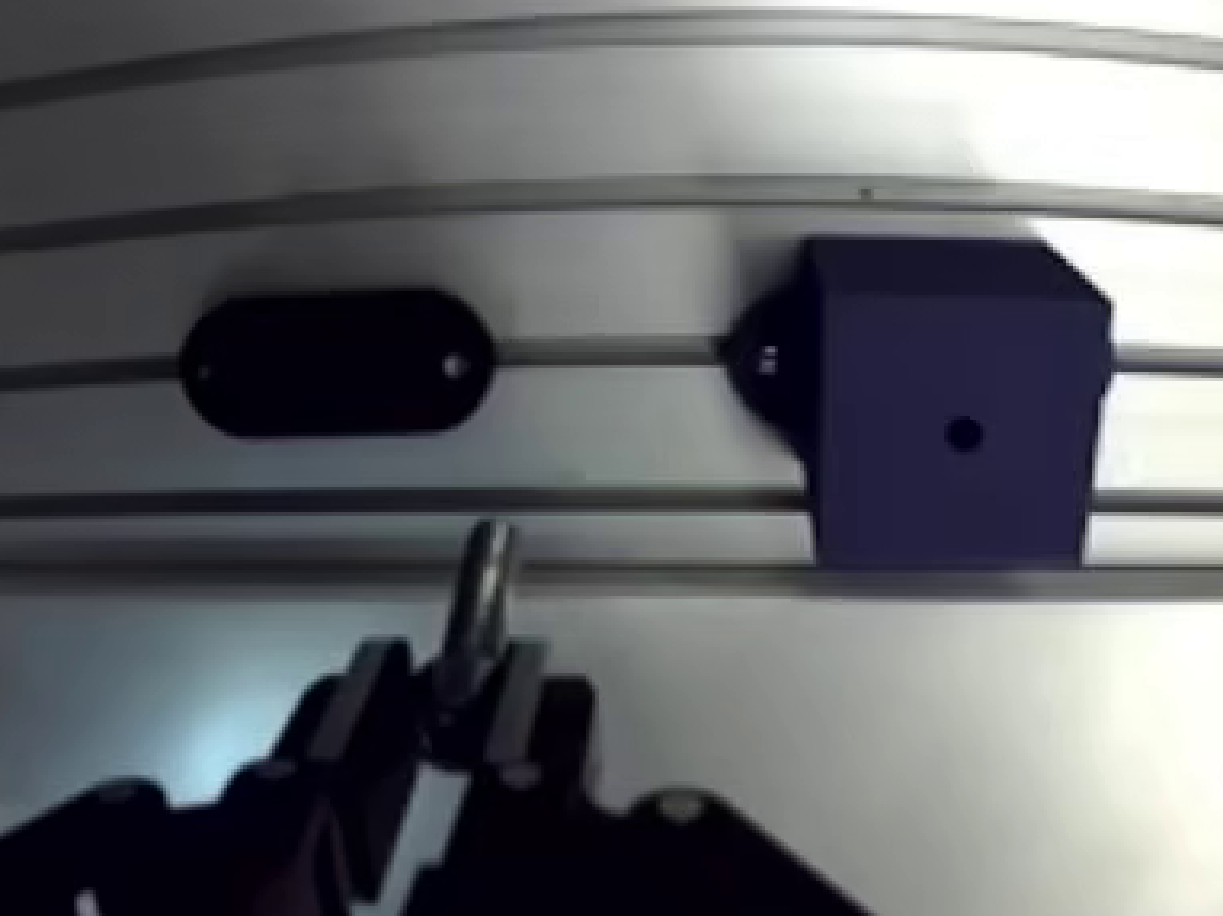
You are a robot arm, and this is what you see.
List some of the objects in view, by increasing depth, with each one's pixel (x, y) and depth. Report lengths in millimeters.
1. dark purple box: [965, 382]; 303 mm
2. black oval plate: [356, 363]; 364 mm

